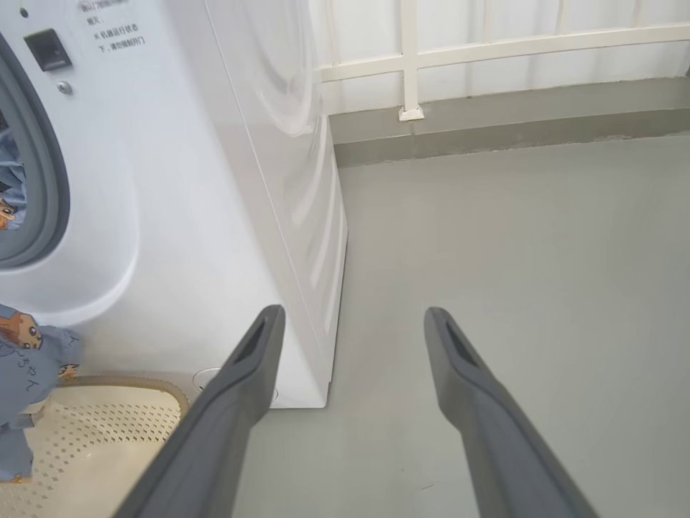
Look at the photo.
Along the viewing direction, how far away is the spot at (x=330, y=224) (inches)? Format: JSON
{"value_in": 21.5}
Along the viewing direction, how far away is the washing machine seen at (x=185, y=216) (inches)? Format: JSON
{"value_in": 10.1}
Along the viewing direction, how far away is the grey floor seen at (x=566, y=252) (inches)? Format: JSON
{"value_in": 23.1}
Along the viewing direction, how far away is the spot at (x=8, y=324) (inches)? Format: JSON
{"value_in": 11.7}
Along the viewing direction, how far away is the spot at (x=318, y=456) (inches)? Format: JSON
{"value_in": 16.2}
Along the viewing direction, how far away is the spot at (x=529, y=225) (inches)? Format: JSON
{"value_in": 25.9}
